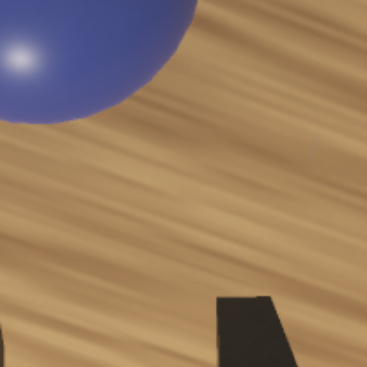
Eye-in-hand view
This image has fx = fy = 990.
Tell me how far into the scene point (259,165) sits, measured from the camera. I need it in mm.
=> 257 mm
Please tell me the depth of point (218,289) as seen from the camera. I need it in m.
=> 0.264 m
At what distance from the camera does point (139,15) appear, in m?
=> 0.187 m
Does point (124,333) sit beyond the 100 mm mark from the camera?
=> Yes
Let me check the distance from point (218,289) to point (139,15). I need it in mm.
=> 99 mm
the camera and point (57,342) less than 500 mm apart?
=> Yes
